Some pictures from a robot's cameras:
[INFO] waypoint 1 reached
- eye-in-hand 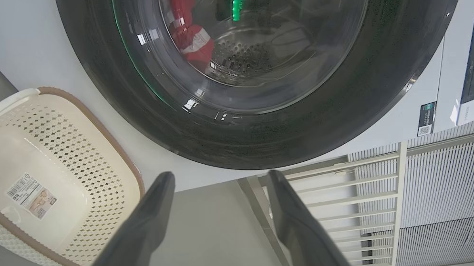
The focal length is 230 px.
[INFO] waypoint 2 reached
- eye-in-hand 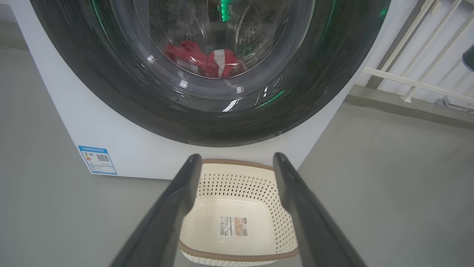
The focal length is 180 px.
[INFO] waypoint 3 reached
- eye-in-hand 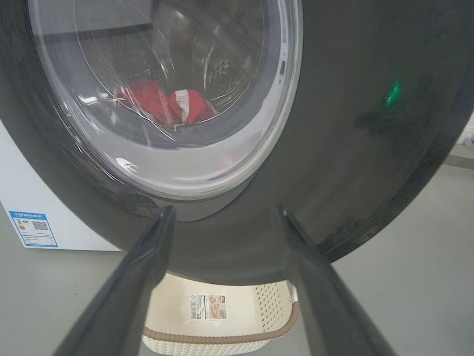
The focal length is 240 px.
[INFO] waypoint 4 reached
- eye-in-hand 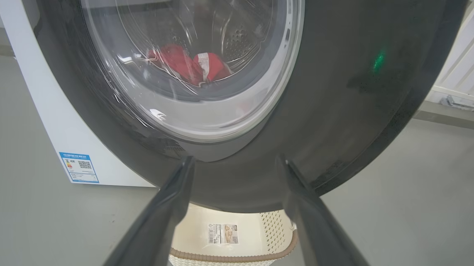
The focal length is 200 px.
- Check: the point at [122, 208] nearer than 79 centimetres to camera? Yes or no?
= Yes
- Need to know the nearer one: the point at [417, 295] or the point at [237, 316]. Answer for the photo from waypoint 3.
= point at [237, 316]
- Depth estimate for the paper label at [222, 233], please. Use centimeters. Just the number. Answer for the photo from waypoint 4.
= 54.0
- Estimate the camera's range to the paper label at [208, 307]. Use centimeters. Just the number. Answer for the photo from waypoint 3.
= 52.5
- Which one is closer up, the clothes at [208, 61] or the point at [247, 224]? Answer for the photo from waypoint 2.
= clothes at [208, 61]
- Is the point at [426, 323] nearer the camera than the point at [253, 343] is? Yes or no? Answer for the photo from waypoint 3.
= No
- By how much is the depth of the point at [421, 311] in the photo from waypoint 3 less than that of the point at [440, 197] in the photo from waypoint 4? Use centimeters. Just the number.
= 21.1
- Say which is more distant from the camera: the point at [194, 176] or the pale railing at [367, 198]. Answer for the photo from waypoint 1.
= pale railing at [367, 198]
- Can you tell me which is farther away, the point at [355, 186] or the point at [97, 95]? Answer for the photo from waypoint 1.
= point at [355, 186]
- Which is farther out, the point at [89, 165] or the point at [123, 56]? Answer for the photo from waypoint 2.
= point at [89, 165]
